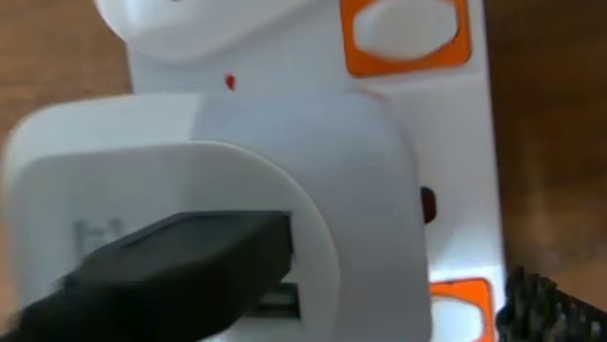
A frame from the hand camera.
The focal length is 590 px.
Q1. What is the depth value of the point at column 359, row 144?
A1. 8.0 centimeters

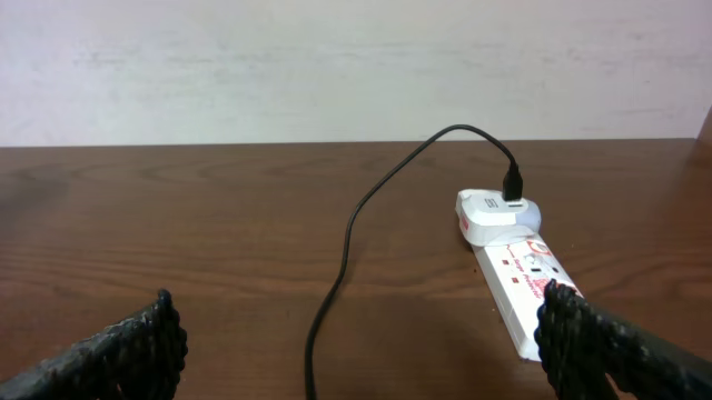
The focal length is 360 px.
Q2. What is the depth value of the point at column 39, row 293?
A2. 33.3 centimeters

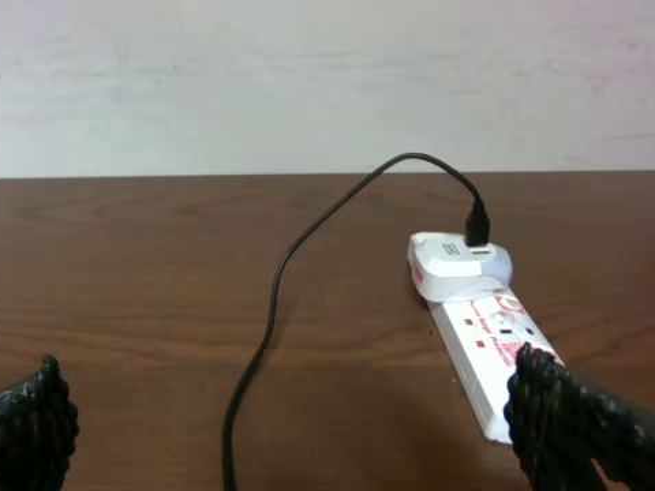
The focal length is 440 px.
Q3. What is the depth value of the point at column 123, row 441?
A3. 25.8 centimeters

